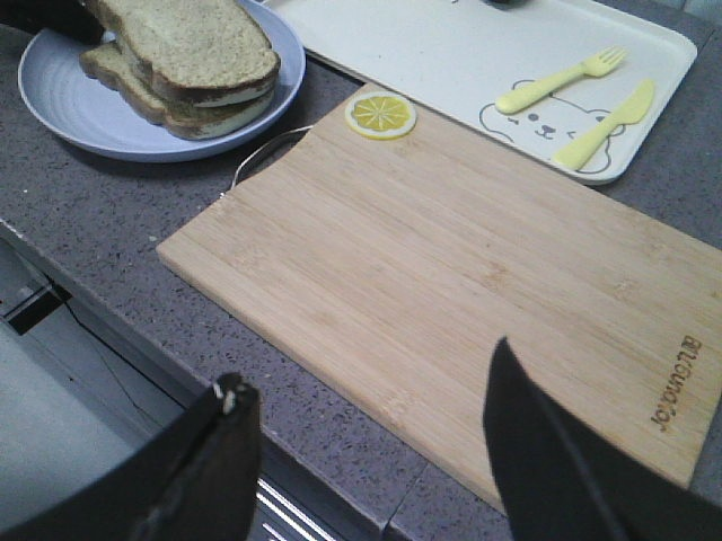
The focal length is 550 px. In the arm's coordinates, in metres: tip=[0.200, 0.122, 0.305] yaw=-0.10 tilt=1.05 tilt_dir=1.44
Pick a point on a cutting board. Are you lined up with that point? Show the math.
Cutting board: at (381, 259)
Spot straight below the gripper: below the picture
Error right in the picture ≈ 0.019 m
Error up in the picture ≈ 0.184 m
Picture right, in the arm's axes = (cos(yaw), sin(yaw)) = (cos(-0.10), sin(-0.10)) = (0.995, -0.100)
Picture up, in the arm's axes = (-sin(yaw), cos(yaw)) = (0.100, 0.995)
Move = error right * picture right + error up * picture up = 0.019 * (0.995, -0.100) + 0.184 * (0.100, 0.995) = (0.037, 0.181) m
New position = tip + move = (0.200, 0.122) + (0.037, 0.181) = (0.237, 0.303) m
Distance to move = sqrt(0.037^2 + 0.181^2) = 0.185 m
Lined up (within 0.02 m)? 0.185 >= 0.02, so no
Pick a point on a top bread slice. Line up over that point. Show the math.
Top bread slice: at (201, 53)
Spot straight below the gripper: below the picture
Error right in the picture ≈ -0.116 m
Error up in the picture ≈ 0.346 m
Picture right, in the arm's axes = (cos(yaw), sin(yaw)) = (cos(-0.10), sin(-0.10)) = (0.995, -0.100)
Picture up, in the arm's axes = (-sin(yaw), cos(yaw)) = (0.100, 0.995)
Move = error right * picture right + error up * picture up = -0.116 * (0.995, -0.100) + 0.346 * (0.100, 0.995) = (-0.081, 0.356) m
New position = tip + move = (0.200, 0.122) + (-0.081, 0.356) = (0.119, 0.478) m
Distance to move = sqrt((-0.081)^2 + 0.356^2) = 0.365 m
Already lined up (within 0.02 m)? 0.365 >= 0.02, so no
